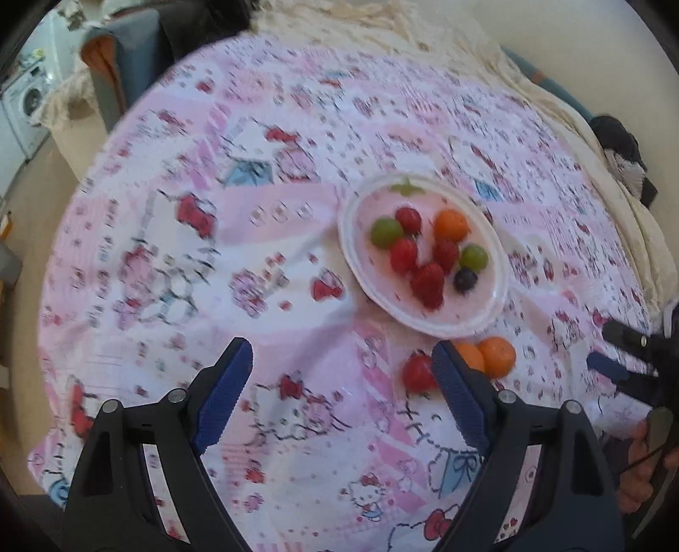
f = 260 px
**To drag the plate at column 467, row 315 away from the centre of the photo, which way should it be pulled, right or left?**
right

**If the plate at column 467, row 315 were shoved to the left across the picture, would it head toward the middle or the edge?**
the middle

